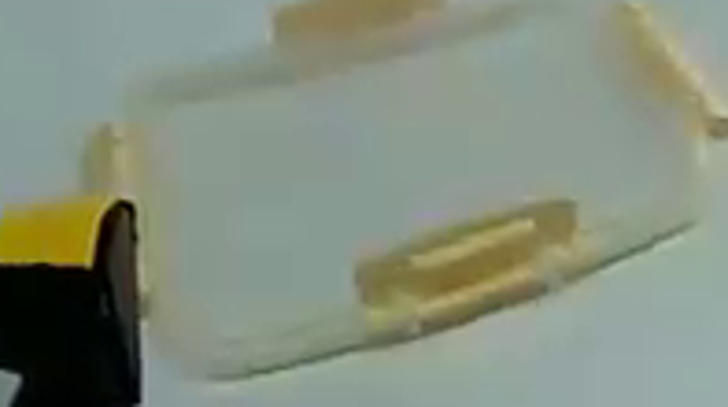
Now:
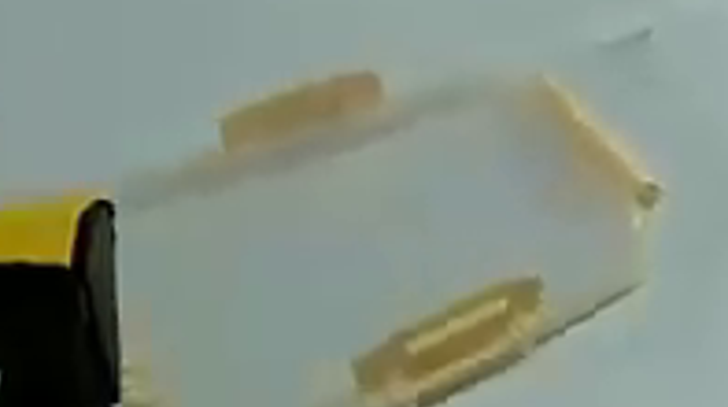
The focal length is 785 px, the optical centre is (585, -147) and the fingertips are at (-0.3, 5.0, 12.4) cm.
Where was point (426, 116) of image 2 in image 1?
[491, 28]
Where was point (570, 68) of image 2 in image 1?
out of view
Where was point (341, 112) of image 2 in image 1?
[403, 18]
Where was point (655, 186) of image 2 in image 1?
out of view
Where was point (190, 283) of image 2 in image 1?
[223, 183]
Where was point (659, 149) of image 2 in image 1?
out of view
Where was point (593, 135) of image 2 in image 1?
[667, 61]
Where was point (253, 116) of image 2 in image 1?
[308, 11]
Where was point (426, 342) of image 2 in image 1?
[438, 258]
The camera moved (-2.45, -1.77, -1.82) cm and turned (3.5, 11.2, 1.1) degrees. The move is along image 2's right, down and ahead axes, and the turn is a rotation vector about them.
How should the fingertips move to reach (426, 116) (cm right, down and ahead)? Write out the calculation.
Same point in image 1: (491, 28)
Lens distortion: too large to triangulate
Depth ≈ 28.6 cm
Right of the camera ≈ -6.1 cm
Down from the camera ≈ 10.1 cm
From the fingertips = (right, down, depth) − fingertips = (-6.1, 10.1, 28.6) − (-0.3, 5.0, 12.4) = (-5.8, 5.1, 16.2) cm
If I closed now, would that point be between the fingertips? no
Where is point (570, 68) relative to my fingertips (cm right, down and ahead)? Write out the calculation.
Same point in image 1: out of view, so can't triangulate
Depth ≈ 32.9 cm
Right of the camera ≈ -0.6 cm
Down from the camera ≈ 9.2 cm
From the fingertips = (right, down, depth) − fingertips = (-0.6, 9.2, 32.9) − (-0.3, 5.0, 12.4) = (-0.3, 4.2, 20.5) cm
If I closed now, would that point be between the fingertips? no
